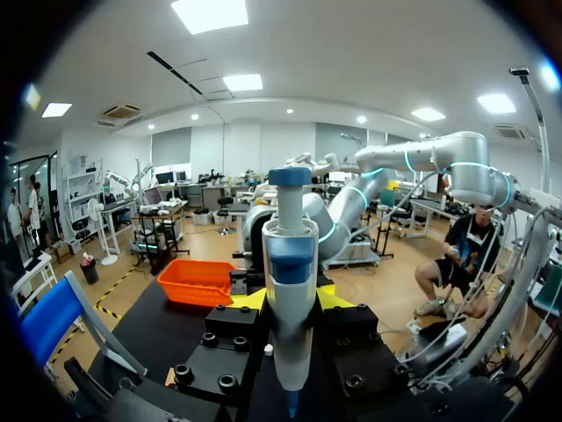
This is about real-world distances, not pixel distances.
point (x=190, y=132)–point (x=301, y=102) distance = 11.7 feet
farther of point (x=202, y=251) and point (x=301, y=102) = point (x=301, y=102)
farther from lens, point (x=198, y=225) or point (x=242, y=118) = point (x=242, y=118)
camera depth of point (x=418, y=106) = 8.4 feet
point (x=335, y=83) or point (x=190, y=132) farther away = point (x=190, y=132)
